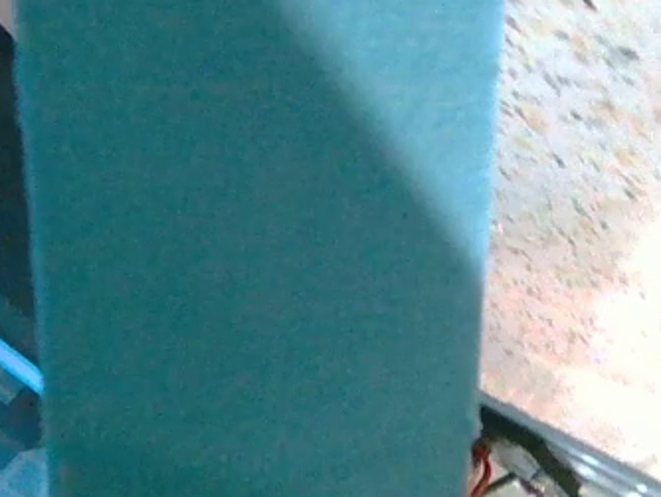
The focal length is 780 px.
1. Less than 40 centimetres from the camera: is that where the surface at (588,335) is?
Yes
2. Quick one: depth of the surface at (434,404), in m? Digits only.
0.052
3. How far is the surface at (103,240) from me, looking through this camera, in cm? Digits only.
4.5
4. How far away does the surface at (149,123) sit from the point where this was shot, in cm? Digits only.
4.4
